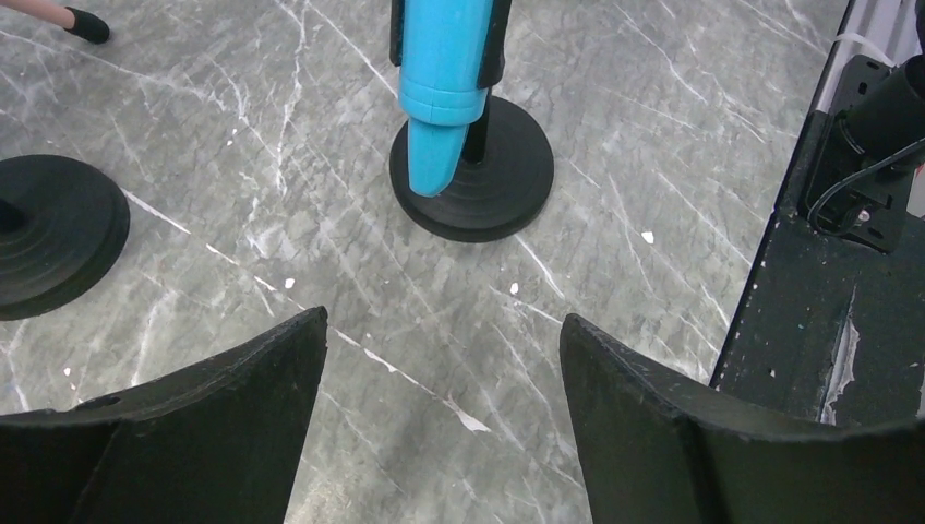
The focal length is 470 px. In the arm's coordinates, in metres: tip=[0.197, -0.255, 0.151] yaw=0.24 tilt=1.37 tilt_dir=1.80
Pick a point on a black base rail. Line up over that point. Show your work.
Black base rail: pixel (829, 273)
Going straight down, the gripper lands at: (431, 406)
Error right in the picture ≈ 0.276 m
Error up in the picture ≈ 0.097 m
Picture right, in the arm's axes = (cos(yaw), sin(yaw)) = (cos(0.24), sin(0.24)) = (0.971, 0.238)
Picture up, in the arm's axes = (-sin(yaw), cos(yaw)) = (-0.238, 0.971)
Move = error right × picture right + error up × picture up = 0.276 × (0.971, 0.238) + 0.097 × (-0.238, 0.971) = (0.245, 0.160) m
Goal = tip + move = (0.197, -0.255) + (0.245, 0.160) = (0.442, -0.095) m
Distance to move = √(0.245² + 0.160²) = 0.293 m
Lined up before moving (within 0.02 m)? 0.293 ≥ 0.02, so no
